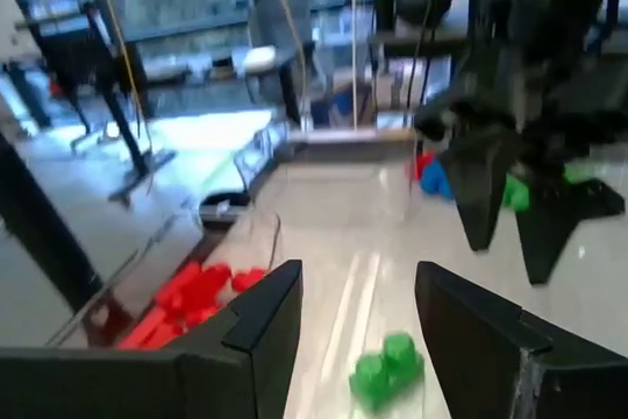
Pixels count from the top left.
| the green block position wrt fingertips | 53 mm to the right; 174 mm down; 156 mm forward |
